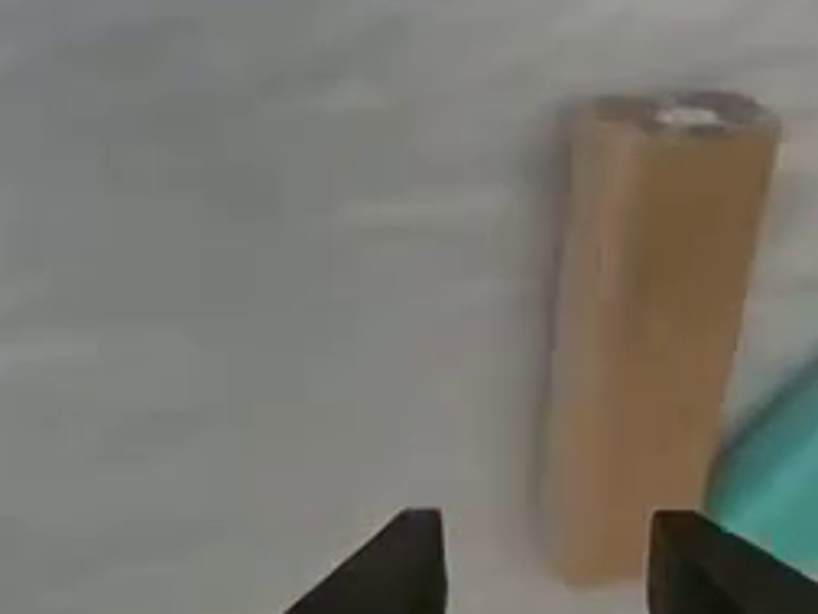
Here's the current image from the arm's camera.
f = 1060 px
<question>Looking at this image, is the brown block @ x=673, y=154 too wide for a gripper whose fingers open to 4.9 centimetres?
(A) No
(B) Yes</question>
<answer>A</answer>
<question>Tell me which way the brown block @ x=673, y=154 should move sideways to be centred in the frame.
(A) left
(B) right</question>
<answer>A</answer>
